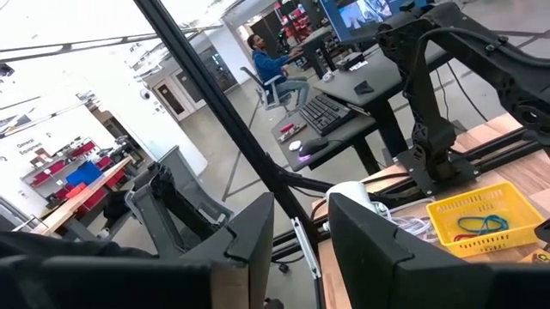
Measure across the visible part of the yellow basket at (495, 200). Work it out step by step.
True span ≈ 11.8 cm
Edge pixels: (478, 189), (494, 250)
Span in pixels = sqrt((494 - 478)^2 + (250 - 189)^2) = 63 px
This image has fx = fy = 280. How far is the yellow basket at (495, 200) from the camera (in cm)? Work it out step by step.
Distance = focal length * true span / span in pixels = 280 * 11.8 / 63 = 52.4 cm
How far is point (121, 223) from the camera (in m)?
3.443
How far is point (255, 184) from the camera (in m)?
3.311
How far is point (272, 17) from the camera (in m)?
4.804
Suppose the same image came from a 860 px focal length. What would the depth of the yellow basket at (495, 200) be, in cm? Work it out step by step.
Distance = focal length * true span / span in pixels = 860 * 11.8 / 63 = 161.1 cm
